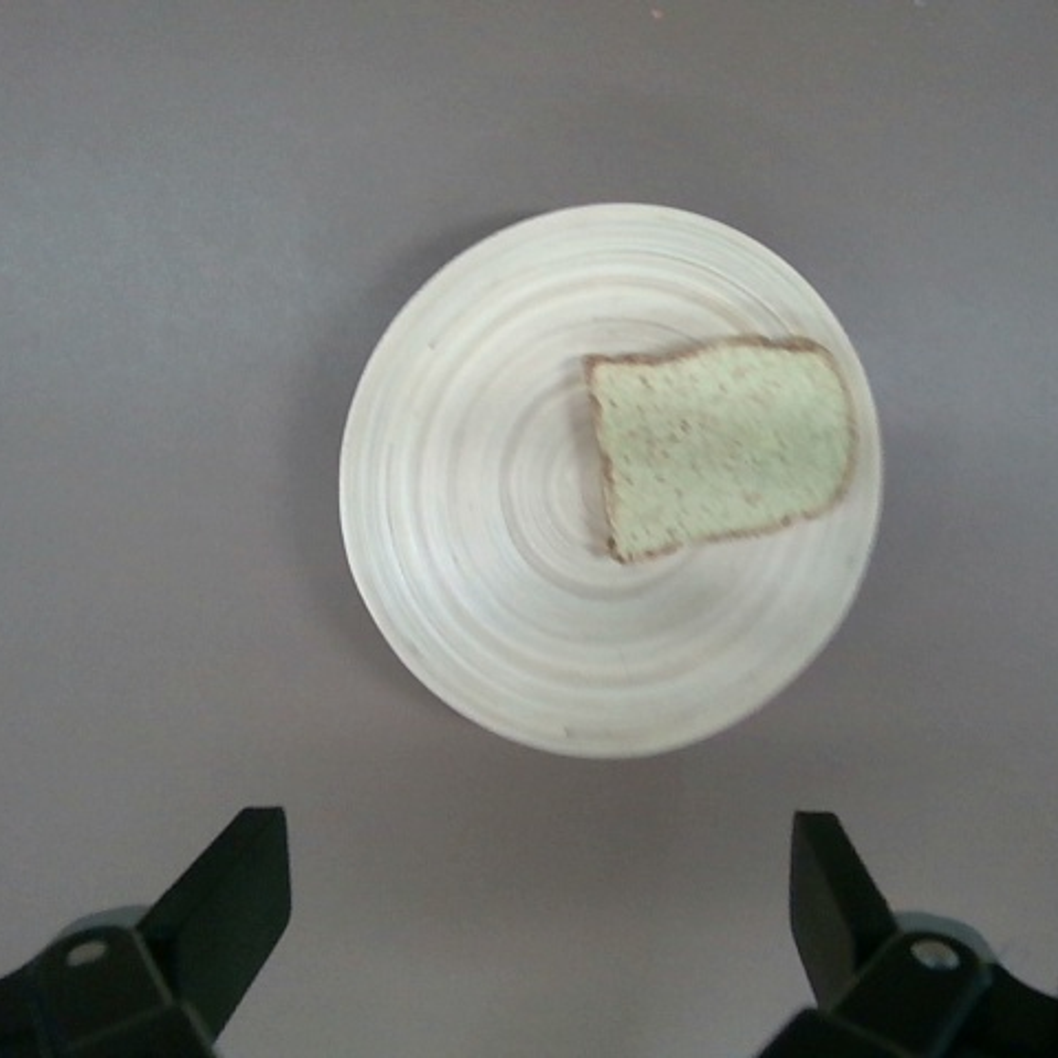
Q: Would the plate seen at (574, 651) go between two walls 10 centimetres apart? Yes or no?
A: no
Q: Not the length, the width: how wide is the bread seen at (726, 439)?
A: ~14.2 centimetres
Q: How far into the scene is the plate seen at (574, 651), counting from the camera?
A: ~50.3 centimetres
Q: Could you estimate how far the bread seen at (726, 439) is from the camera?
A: ~47.7 centimetres
